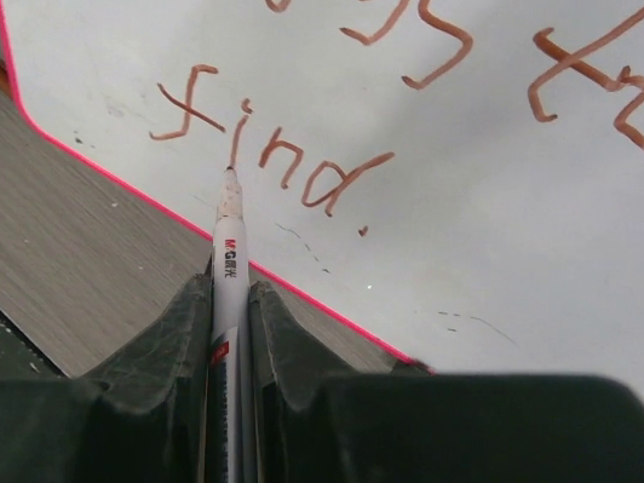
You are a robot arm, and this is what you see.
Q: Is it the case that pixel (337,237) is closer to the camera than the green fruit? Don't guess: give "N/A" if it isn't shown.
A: N/A
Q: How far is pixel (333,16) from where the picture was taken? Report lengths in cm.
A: 19
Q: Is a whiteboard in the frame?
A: Yes.
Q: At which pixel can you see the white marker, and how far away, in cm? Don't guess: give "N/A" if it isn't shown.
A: (229,240), 15 cm
